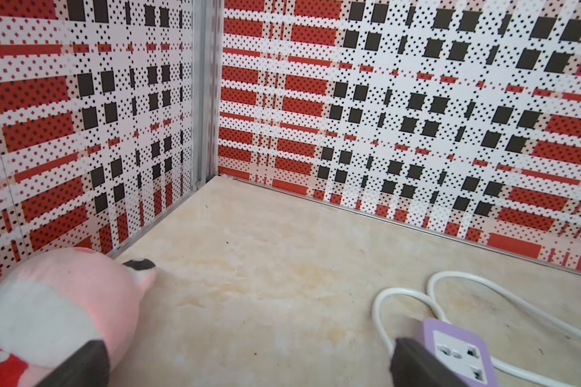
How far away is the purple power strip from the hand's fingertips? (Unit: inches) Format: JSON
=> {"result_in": 9.5}
